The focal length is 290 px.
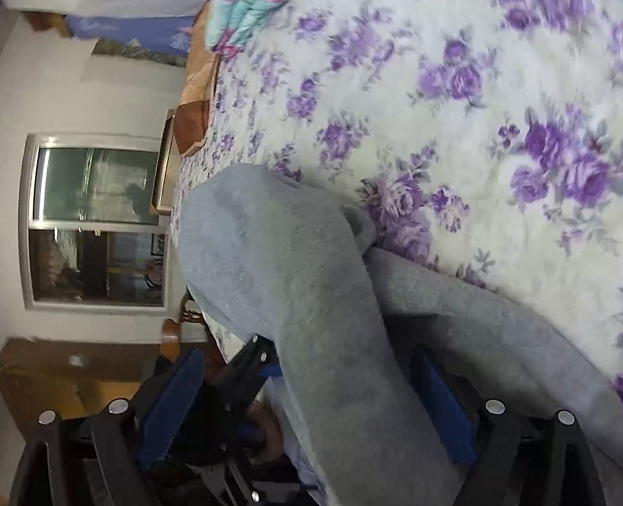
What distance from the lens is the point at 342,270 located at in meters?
0.13

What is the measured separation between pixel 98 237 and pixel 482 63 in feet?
7.17

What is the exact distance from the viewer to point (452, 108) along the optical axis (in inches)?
4.94

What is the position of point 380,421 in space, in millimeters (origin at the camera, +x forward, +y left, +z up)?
(89, -26, -61)

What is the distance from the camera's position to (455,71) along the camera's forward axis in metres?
0.12

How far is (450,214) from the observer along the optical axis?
128 mm

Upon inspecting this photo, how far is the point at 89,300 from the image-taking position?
1.62 meters

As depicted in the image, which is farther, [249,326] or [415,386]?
[249,326]

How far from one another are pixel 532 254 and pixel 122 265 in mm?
2243

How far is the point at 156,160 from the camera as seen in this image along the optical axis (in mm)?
1592

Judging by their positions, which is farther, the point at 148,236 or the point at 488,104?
the point at 148,236

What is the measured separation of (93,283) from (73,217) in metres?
0.54

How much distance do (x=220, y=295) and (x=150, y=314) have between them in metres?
1.86

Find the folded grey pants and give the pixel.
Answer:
(306, 307)

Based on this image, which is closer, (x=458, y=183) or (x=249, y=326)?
(x=458, y=183)

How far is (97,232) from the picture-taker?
1588 millimetres

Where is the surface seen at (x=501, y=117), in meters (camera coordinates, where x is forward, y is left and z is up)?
(0.101, -0.089, 0.065)

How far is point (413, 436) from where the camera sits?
0.08 m
